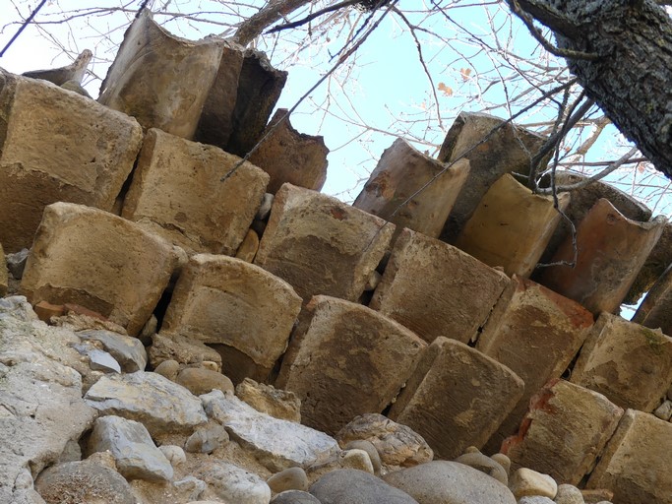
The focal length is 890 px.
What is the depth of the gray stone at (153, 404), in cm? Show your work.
Opposite edges: (96, 381), (203, 424)
Physical size ≈ 36.8 cm
Size in the image = √((203 - 96)² + (424 - 381)²) = 115 px
Distance = focal length × physical size / size in the image = 890 × 36.8 / 115 = 284.8 cm
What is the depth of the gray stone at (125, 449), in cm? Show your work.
Opposite edges: (94, 422), (172, 478)
Physical size ≈ 27.0 cm
Size in the image = √((172 - 94)² + (478 - 422)²) = 96 px
Distance = focal length × physical size / size in the image = 890 × 27.0 / 96 = 250.3 cm
